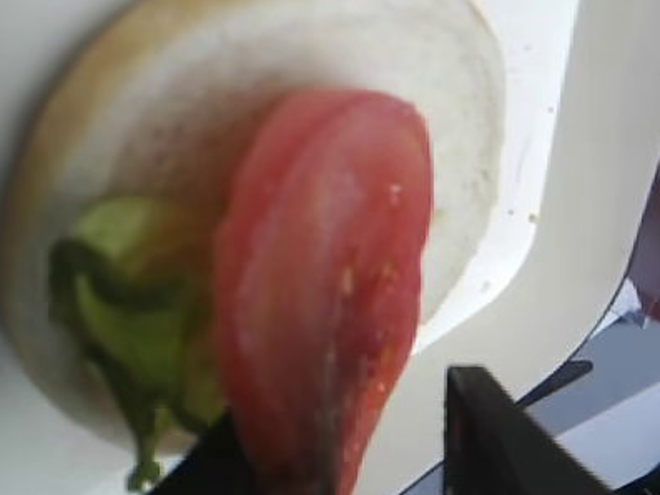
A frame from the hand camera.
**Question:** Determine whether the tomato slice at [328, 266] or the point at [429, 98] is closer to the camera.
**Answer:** Of the tomato slice at [328, 266] and the point at [429, 98], the camera is closer to the tomato slice at [328, 266].

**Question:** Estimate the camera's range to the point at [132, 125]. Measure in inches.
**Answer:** The z-distance from the camera to the point at [132, 125] is 4.1 in.

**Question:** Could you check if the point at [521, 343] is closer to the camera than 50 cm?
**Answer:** Yes

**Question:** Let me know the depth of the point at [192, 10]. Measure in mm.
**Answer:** The camera sees the point at [192, 10] at a depth of 102 mm.

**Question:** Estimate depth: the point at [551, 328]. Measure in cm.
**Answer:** Seen from the camera, the point at [551, 328] lies at a depth of 21.9 cm.

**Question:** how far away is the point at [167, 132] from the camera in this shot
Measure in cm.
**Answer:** The distance from the camera to the point at [167, 132] is 10.7 cm.

